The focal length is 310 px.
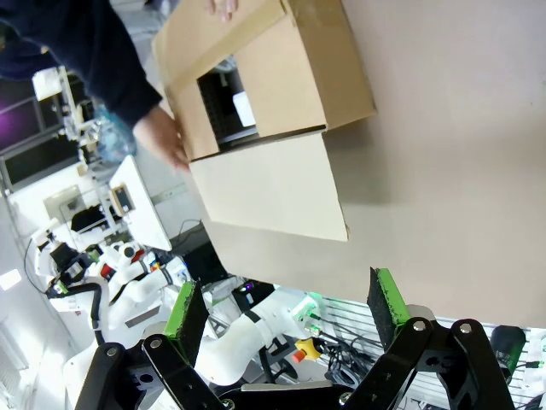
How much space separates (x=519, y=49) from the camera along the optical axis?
191mm

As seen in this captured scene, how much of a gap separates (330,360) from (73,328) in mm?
5558

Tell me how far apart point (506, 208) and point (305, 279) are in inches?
17.01

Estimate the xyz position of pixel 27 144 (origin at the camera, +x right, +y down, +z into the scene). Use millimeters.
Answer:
(-4483, -1221, 4327)

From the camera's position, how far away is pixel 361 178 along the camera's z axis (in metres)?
0.42

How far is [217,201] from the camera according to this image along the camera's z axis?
1.768ft

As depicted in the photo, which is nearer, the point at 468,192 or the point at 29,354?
the point at 468,192

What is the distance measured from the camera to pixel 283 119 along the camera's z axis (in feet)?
1.10

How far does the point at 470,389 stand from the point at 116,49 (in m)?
0.55

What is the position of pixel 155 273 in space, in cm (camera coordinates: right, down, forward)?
(-74.1, 39.2, 184.7)

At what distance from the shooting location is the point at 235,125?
482 mm

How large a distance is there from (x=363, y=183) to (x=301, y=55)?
0.672ft

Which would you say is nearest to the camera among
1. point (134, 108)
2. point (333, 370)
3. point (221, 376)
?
point (134, 108)

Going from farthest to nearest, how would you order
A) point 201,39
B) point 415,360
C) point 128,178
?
point 128,178 > point 201,39 > point 415,360

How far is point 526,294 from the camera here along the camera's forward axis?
273mm

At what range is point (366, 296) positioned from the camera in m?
0.51

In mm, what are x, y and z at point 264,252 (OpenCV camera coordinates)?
(-21, 94, 717)

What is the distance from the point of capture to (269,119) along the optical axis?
1.161 feet

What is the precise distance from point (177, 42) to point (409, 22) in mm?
348

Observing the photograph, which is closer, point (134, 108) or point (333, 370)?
point (134, 108)

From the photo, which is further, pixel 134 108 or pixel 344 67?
pixel 134 108

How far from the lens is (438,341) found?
9.1cm

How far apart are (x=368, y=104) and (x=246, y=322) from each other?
0.67 m
